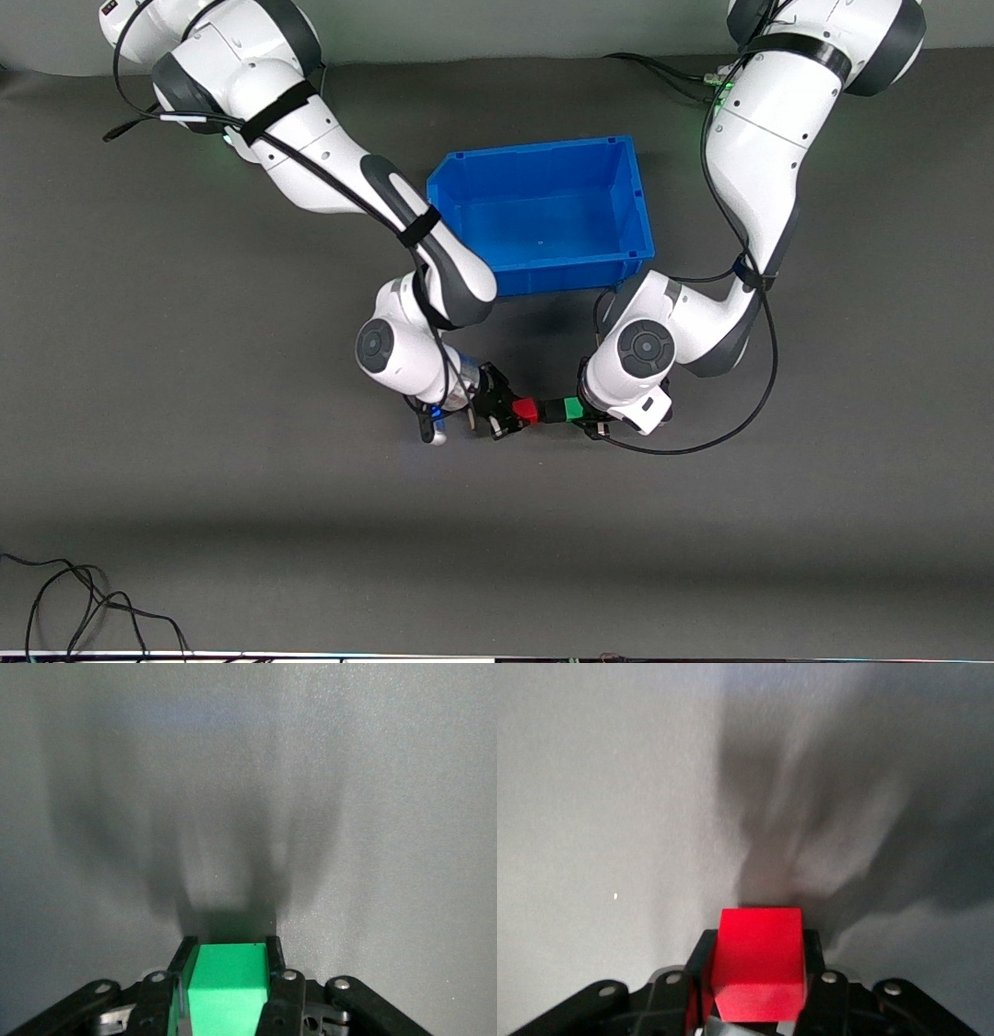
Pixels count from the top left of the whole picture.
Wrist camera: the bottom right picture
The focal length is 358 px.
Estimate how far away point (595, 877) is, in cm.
17.6
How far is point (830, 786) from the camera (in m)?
0.116
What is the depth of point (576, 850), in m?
0.167
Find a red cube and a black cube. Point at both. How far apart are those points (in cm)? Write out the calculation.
Red cube: at (761, 963), depth ≈ 13.4 cm
Black cube: at (745, 1035), depth ≈ 15.1 cm
Difference across the image ≈ 3.8 cm
Depth difference = 15.1 - 13.4 = 1.7 cm
Distance = √(difference across the image² + depth difference²) = √(3.8² + 1.7²) = 4.2 cm
